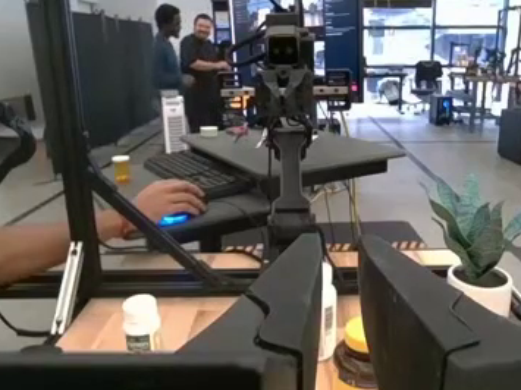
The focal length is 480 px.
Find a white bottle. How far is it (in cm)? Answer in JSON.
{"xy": [141, 308], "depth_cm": 63.3}
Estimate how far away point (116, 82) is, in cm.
510.9
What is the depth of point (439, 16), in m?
5.515
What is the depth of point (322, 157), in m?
1.263
